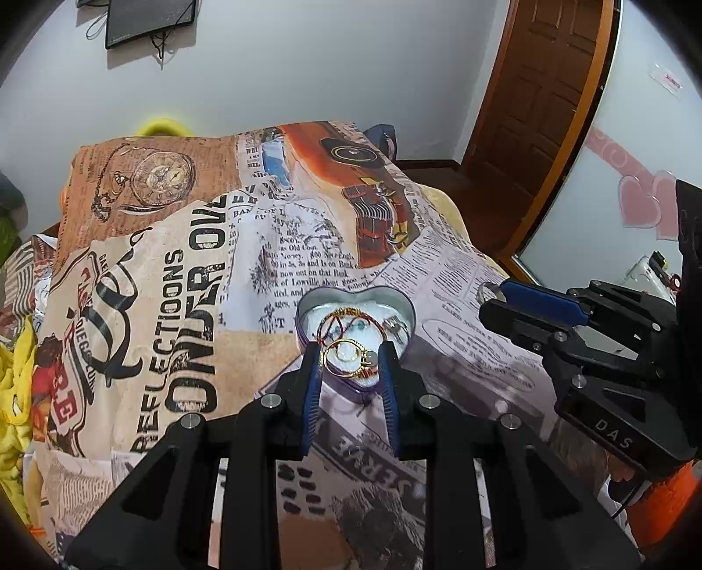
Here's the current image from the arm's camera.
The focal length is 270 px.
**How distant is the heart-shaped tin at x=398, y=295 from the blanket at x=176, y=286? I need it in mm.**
I get 213 millimeters.

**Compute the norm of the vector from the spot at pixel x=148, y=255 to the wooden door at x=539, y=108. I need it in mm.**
Approximately 2001 millimeters.

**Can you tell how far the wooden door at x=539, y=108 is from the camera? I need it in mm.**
Maybe 1130 millimeters.

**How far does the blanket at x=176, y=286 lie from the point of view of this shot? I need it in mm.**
The depth is 223 millimeters.

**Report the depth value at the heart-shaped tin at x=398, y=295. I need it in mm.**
Looks like 237 millimeters.

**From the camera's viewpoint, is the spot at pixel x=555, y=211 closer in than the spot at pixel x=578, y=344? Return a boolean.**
false

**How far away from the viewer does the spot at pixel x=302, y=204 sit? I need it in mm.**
Around 320 millimeters.

